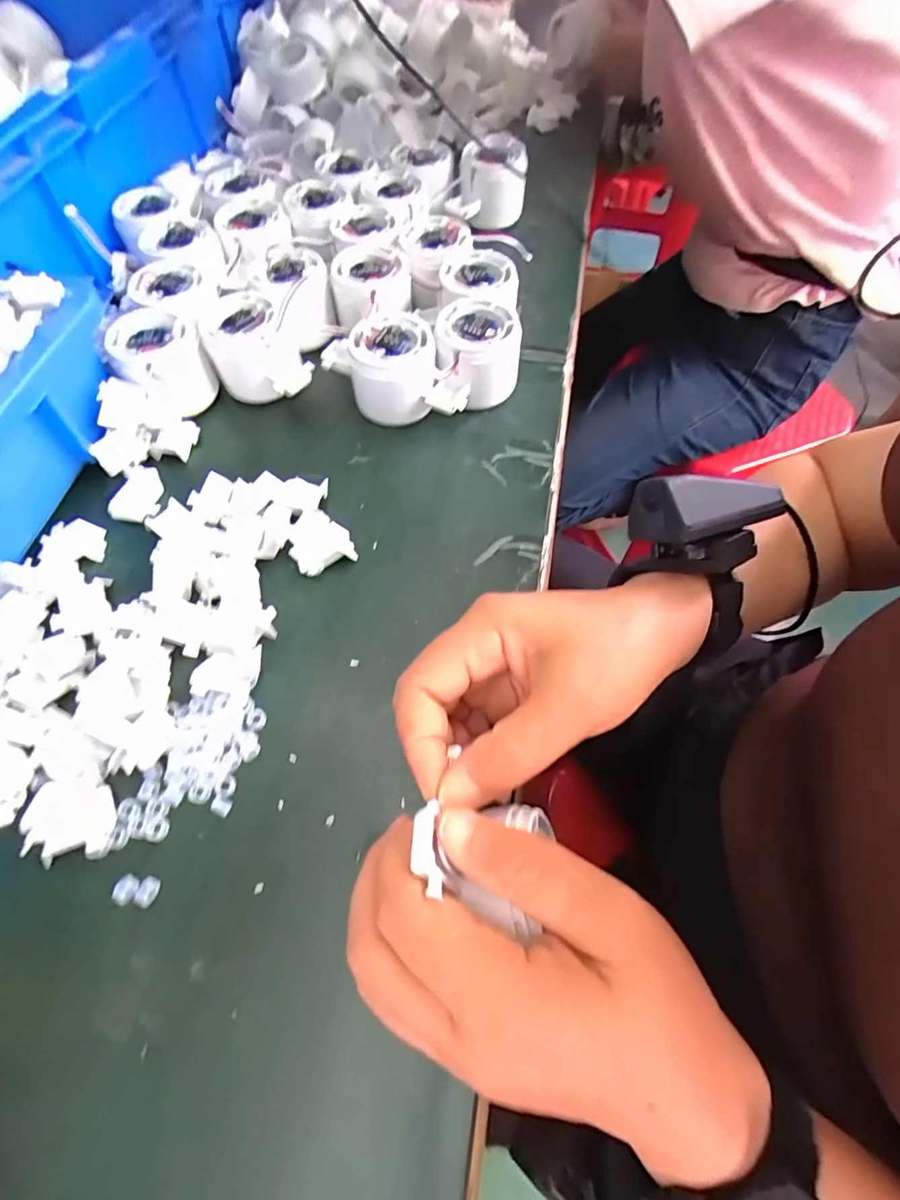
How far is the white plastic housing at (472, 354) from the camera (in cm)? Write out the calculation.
Edge pixels: (477, 299), (477, 411)
Actual size ≈ 7.7 cm
Size in pixels = 411 - 299 = 112 px
Focal length ≈ 530 px
Distance = focal length · actual size / size in pixels = 530 · 7.7 / 112 = 36.4 cm
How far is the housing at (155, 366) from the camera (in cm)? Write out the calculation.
Edge pixels: (108, 324), (218, 392)
Actual size ≈ 8.9 cm
Size in pixels = √((218 - 108)² + (392 - 324)²) = 129 px
Distance = focal length · actual size / size in pixels = 530 · 8.9 / 129 = 36.6 cm
